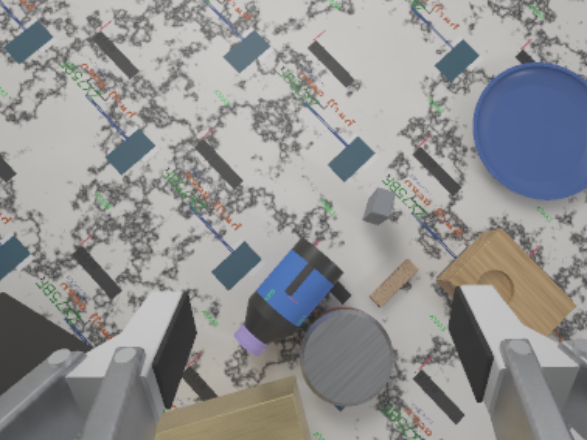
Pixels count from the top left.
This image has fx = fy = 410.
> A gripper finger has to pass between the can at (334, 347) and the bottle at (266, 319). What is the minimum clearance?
Roughly 0.3in.
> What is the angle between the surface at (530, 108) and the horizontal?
Roughly 0°.
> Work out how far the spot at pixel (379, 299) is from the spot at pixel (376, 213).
Roughly 3.6in.
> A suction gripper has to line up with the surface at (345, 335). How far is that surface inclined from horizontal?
Roughly 0°.
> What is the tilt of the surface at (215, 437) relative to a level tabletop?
Roughly 0°.
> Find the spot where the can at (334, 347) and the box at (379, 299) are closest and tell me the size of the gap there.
Roughly 0.5in.
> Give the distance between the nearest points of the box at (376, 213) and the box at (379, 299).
Roughly 1.7in.
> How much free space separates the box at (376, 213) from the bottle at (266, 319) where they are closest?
Roughly 2.1in.
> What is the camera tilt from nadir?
Roughly 8°.
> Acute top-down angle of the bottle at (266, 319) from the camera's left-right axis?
Roughly 49°.
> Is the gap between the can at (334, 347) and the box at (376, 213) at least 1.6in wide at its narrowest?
Yes.
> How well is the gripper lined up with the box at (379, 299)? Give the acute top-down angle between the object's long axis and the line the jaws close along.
Roughly 43°.
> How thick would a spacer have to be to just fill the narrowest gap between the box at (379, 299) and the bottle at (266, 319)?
Roughly 1.5in.
